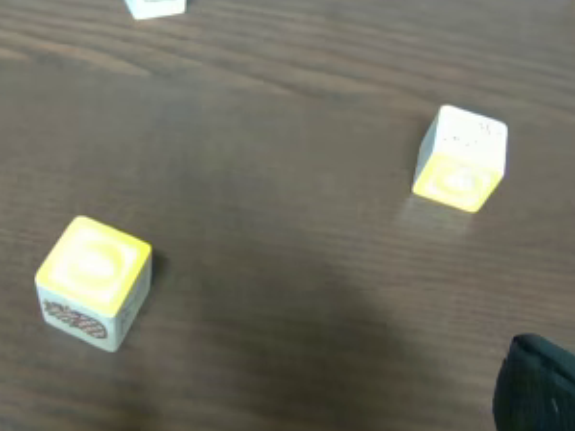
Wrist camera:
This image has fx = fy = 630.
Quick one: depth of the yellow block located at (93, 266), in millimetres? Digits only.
207

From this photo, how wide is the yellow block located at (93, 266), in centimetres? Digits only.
2.9

